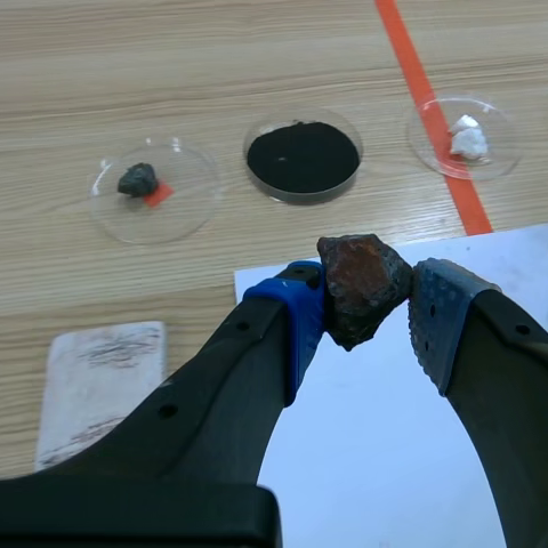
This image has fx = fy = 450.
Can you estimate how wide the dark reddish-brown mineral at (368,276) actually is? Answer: About 23 millimetres
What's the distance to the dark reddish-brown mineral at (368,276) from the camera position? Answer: About 121 millimetres
